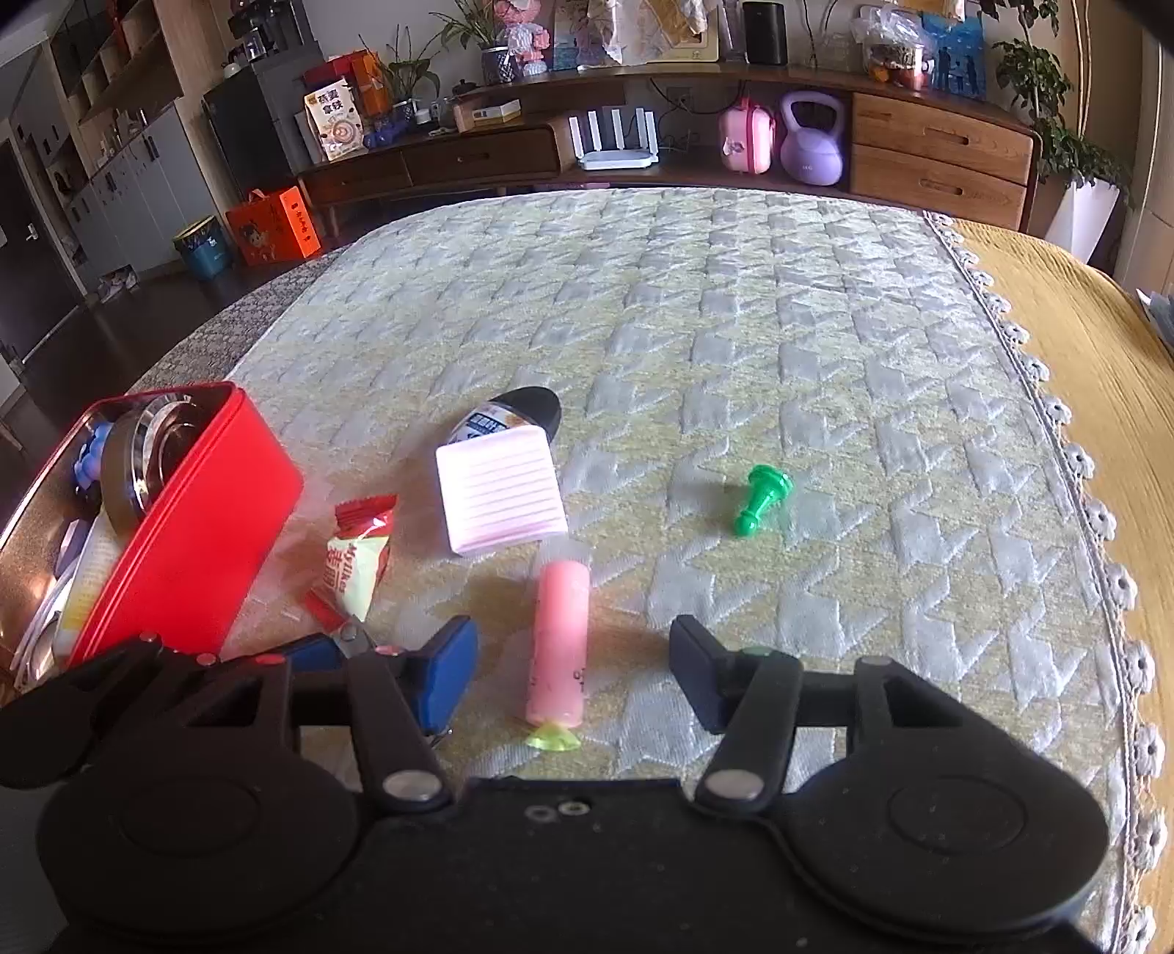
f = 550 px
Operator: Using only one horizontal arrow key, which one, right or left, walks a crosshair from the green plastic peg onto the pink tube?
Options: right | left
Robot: left
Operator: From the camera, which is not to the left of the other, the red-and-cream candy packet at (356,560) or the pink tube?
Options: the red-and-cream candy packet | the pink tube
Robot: the pink tube
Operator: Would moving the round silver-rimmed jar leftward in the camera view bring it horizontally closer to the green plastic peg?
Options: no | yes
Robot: no
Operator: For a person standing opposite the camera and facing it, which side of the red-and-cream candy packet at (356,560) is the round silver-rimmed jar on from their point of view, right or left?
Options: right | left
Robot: right
